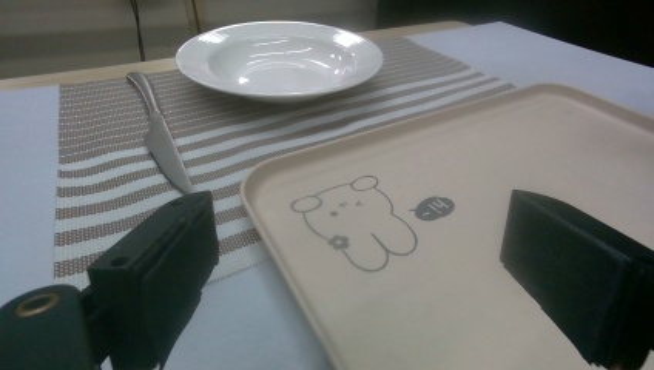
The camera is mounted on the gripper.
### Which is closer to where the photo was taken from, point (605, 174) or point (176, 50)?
point (605, 174)

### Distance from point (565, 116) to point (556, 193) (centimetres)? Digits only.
14

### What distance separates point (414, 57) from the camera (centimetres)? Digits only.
44

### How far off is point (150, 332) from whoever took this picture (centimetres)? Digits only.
6

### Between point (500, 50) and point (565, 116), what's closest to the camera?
point (565, 116)

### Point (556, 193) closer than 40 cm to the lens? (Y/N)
Y.

